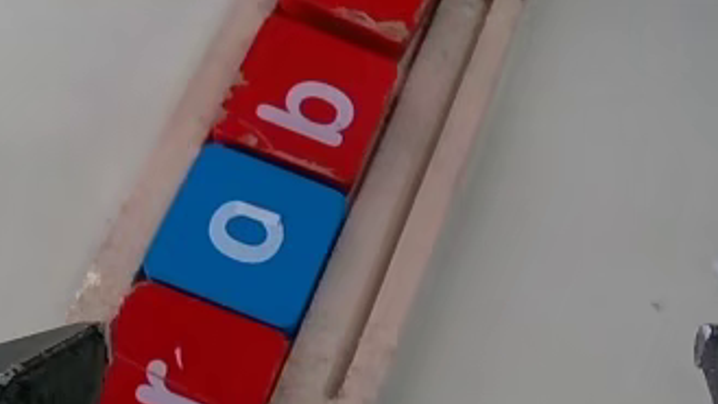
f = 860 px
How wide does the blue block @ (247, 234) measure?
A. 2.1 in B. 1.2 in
B
